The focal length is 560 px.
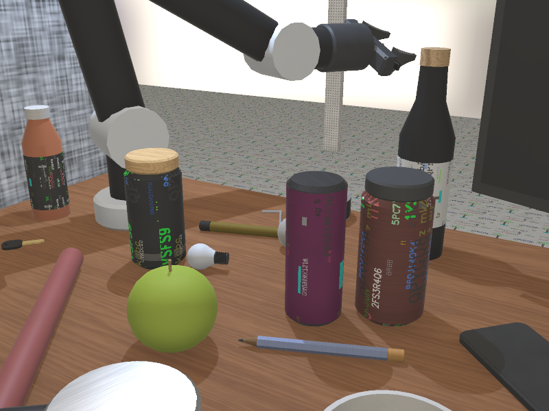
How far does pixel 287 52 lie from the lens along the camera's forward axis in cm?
76.7

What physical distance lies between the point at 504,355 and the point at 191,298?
0.26m

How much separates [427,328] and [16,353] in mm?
345

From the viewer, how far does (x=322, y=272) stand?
1.606 ft

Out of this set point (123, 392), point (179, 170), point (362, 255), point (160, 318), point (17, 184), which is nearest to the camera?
point (123, 392)

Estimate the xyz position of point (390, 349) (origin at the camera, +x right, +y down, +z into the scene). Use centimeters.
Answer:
(9.5, 11.8, 46.3)

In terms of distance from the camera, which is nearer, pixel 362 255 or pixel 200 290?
pixel 200 290

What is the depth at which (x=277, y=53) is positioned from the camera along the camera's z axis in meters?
0.76

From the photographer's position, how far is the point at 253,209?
2.607ft

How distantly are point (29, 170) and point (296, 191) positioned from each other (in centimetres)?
42.6

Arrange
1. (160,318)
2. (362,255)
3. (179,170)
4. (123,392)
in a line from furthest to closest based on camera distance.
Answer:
1. (179,170)
2. (362,255)
3. (160,318)
4. (123,392)

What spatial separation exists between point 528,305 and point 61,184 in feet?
1.90

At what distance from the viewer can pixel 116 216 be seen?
709 mm

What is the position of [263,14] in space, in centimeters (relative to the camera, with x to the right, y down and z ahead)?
(-1.5, -25.6, 75.7)

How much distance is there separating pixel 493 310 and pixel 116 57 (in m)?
0.49

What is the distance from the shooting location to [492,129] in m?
0.54

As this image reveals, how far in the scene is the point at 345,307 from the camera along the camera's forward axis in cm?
54.4

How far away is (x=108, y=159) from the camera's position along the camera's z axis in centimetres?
71.5

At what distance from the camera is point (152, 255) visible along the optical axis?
60.5cm

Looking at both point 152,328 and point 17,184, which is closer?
point 152,328

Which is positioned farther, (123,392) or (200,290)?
(200,290)

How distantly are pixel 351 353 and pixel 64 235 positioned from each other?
41.2 cm

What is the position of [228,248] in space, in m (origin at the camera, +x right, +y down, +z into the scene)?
(-0.055, 0.051, 0.671)
